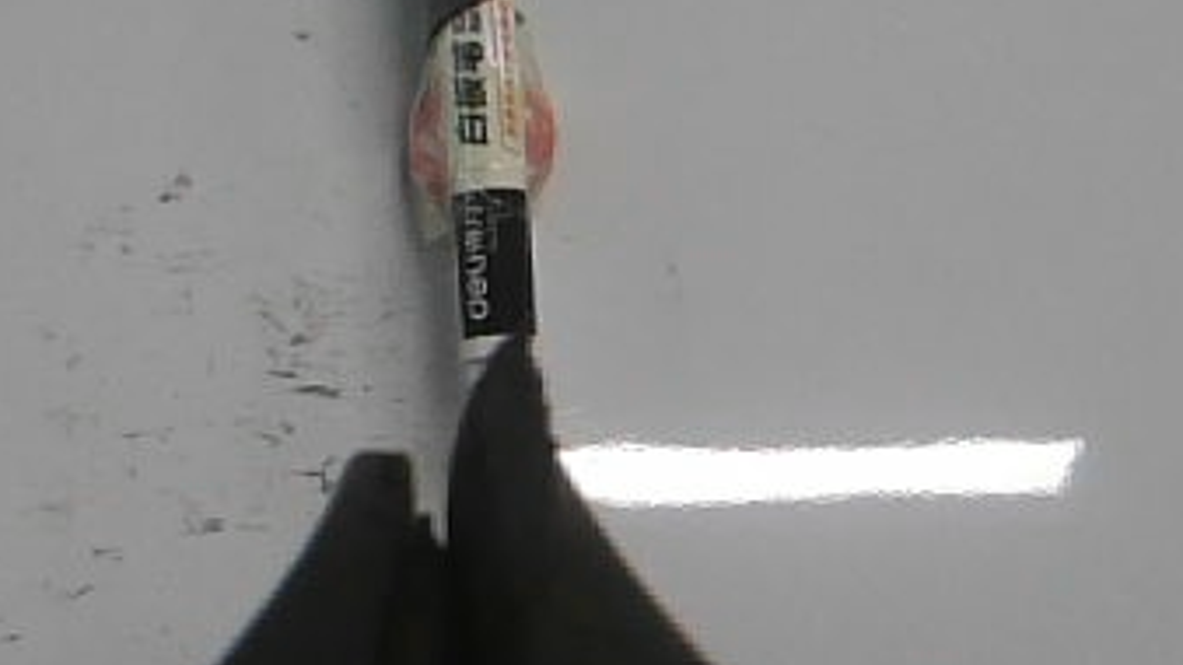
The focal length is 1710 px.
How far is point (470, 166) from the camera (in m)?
0.327
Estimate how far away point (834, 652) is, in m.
0.332
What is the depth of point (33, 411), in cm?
33.7
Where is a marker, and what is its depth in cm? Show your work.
Pixel: (484, 127)
Edges: (421, 82), (540, 82)
Size in pixels = 540 − 421 = 119 px
Actual size ≈ 2.4 cm
Depth = focal length × actual size ÷ size in pixels = 1710 × 2.4 ÷ 119 = 34.5 cm
